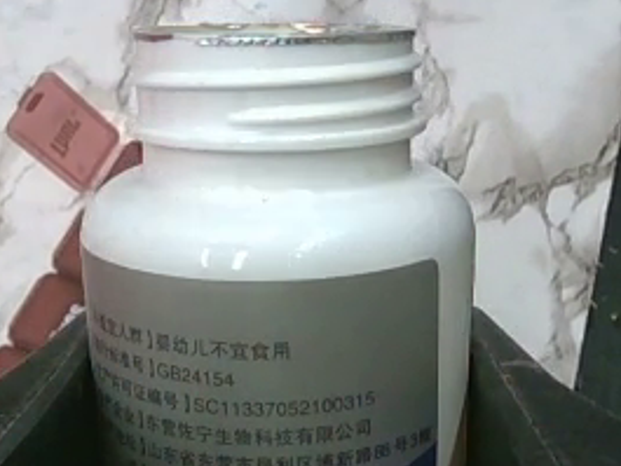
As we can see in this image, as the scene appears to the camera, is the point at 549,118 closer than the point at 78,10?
Yes

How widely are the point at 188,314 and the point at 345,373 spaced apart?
0.018 m

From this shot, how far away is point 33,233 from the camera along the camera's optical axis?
0.351 metres

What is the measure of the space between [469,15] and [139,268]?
304mm

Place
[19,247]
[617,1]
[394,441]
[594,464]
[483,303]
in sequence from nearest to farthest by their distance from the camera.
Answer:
1. [594,464]
2. [394,441]
3. [483,303]
4. [19,247]
5. [617,1]

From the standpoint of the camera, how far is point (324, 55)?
98mm

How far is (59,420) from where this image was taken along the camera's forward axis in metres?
0.106

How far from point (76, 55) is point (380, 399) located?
31.6 cm

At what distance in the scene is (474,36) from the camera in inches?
14.66

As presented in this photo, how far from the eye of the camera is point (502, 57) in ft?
1.203

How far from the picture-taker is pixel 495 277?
0.328m

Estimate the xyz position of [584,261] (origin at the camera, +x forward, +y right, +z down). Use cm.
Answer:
(32.8, 9.9, 1.0)

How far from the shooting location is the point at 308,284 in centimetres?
9.6

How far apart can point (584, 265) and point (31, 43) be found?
0.799ft

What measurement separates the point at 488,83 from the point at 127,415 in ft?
0.928

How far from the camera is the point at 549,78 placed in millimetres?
361

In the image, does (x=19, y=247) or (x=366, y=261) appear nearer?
(x=366, y=261)

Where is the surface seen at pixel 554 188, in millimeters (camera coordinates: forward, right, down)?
(341, 91, -17)

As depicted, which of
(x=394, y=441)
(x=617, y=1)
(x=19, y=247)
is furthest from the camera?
(x=617, y=1)

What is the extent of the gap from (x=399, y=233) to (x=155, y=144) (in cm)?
2.9

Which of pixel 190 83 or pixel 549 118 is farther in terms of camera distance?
pixel 549 118

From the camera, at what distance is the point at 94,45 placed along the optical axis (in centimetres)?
38.6

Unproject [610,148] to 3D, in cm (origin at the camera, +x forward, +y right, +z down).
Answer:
(34.5, 11.4, -3.2)
